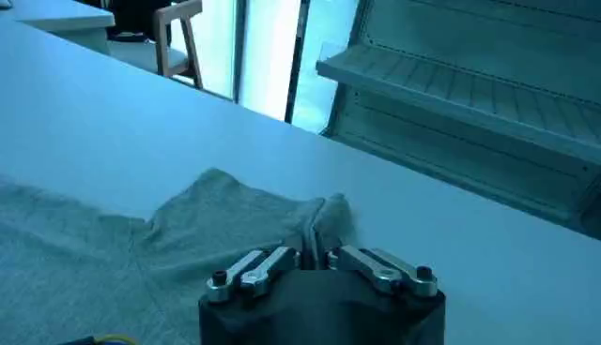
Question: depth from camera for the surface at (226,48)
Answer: 184.7 cm

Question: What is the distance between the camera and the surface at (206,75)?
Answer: 198.4 cm

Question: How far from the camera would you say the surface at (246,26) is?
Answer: 173.8 cm

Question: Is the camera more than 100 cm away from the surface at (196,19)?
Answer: yes

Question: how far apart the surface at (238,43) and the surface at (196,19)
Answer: 31.1 cm

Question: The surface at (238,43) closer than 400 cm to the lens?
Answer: yes

